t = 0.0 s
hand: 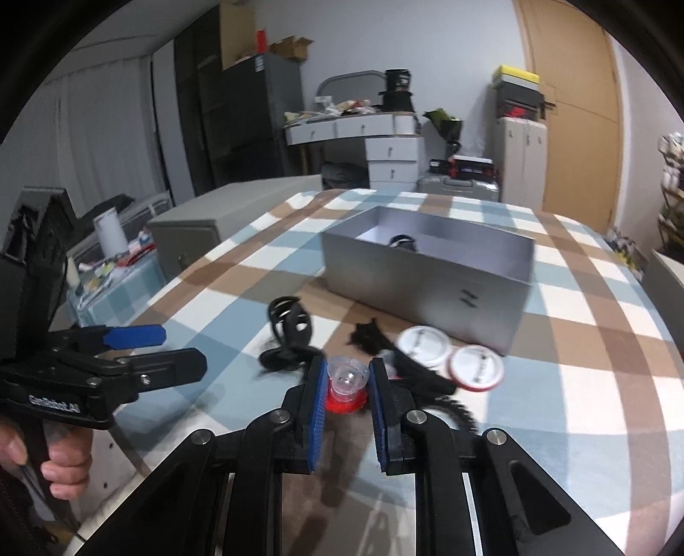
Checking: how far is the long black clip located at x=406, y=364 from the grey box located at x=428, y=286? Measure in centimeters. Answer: From the long black clip located at x=406, y=364 to the grey box located at x=428, y=286 it is 6.0cm.
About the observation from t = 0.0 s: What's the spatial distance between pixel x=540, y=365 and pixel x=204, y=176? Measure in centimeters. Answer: The 3D distance between pixel x=540, y=365 and pixel x=204, y=176 comes to 293.5cm.
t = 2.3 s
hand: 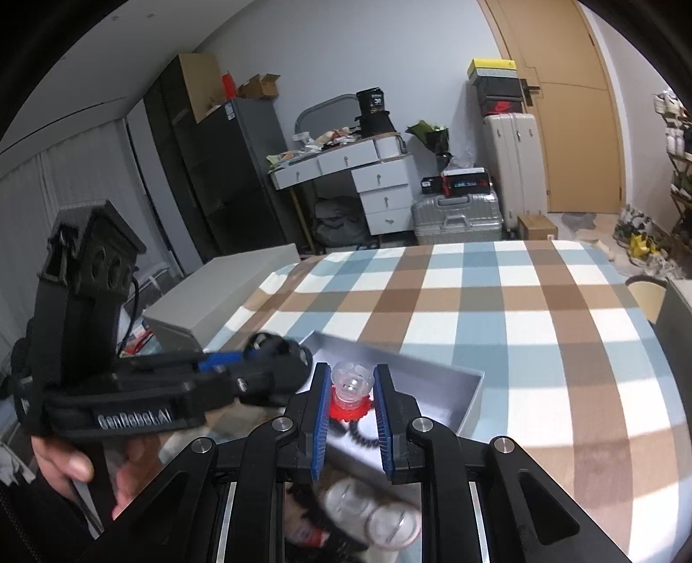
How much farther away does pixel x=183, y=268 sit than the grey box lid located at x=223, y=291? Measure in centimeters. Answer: The camera's distance to pixel x=183, y=268 is greater than its distance to the grey box lid located at x=223, y=291 by 237.7cm.
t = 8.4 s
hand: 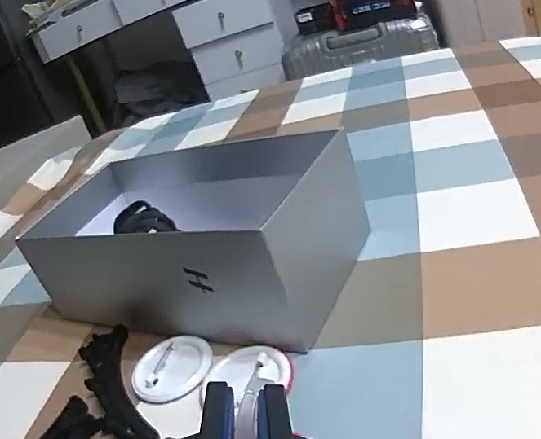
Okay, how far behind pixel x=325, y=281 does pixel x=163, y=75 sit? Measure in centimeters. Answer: The depth gap between pixel x=325, y=281 and the farther pixel x=163, y=75 is 183.2cm.
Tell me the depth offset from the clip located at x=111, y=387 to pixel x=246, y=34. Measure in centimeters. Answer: The distance from the camera to pixel x=246, y=34 exceeds that to the clip located at x=111, y=387 by 146.7cm.
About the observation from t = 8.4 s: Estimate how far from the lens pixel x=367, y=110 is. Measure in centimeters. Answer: The camera sees pixel x=367, y=110 at a depth of 46.4cm.
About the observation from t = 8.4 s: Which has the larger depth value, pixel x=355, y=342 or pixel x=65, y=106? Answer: Between pixel x=355, y=342 and pixel x=65, y=106, the greater distance from the camera belongs to pixel x=65, y=106.
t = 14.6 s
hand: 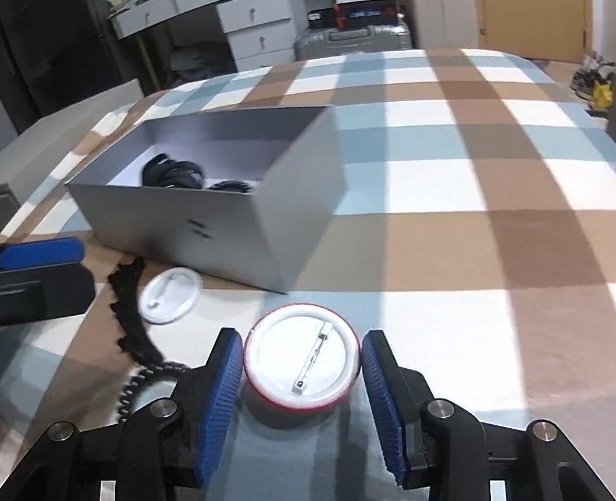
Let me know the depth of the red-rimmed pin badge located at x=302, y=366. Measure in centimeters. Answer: In camera coordinates, the red-rimmed pin badge located at x=302, y=366 has a depth of 12.1cm.
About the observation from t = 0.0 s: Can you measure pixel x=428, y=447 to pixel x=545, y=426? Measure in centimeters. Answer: The estimated distance from pixel x=545, y=426 to pixel x=428, y=447 is 12.7cm.
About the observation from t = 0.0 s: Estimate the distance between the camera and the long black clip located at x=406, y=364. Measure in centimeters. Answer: The distance between the lens and the long black clip located at x=406, y=364 is 17.1cm.
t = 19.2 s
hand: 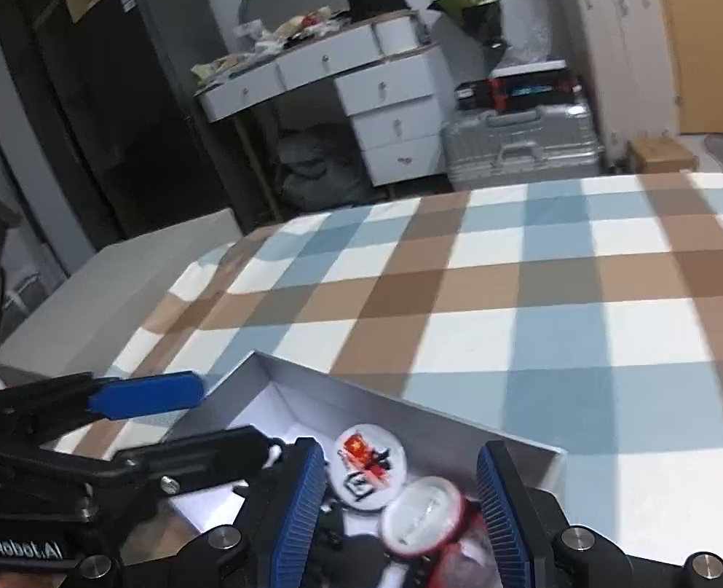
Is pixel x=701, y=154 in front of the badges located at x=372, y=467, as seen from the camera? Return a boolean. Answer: False
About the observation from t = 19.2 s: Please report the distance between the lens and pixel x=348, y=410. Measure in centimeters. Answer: The camera is separated from pixel x=348, y=410 by 21.7cm.
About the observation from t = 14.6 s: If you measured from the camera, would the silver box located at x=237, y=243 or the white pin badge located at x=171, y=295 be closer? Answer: Of the two, the silver box located at x=237, y=243 and the white pin badge located at x=171, y=295, the one nearest the camera is the silver box.
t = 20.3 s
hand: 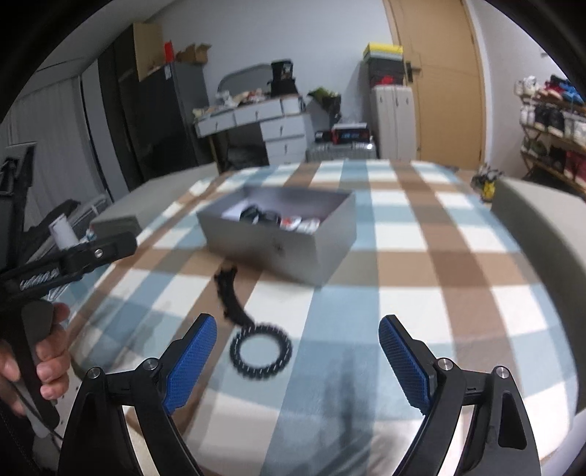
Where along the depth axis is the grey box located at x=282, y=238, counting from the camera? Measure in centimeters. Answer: The photo places the grey box located at x=282, y=238 at a depth of 20.8cm.
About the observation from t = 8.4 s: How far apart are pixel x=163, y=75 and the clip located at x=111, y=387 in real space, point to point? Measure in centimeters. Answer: Going straight from pixel x=163, y=75 to the clip located at x=111, y=387 covers 200.6cm.
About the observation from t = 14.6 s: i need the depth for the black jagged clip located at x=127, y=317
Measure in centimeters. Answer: The black jagged clip located at x=127, y=317 sits 18.9cm from the camera.
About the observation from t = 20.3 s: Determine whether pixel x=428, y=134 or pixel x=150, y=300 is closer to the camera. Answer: In the comparison between pixel x=428, y=134 and pixel x=150, y=300, the closer to the camera is pixel x=150, y=300.
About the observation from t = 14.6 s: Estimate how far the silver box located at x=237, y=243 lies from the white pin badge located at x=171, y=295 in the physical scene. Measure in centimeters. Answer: The distance from the white pin badge located at x=171, y=295 to the silver box located at x=237, y=243 is 6.3cm.
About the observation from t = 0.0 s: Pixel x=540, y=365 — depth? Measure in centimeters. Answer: The z-distance from the camera to pixel x=540, y=365 is 16.0cm.
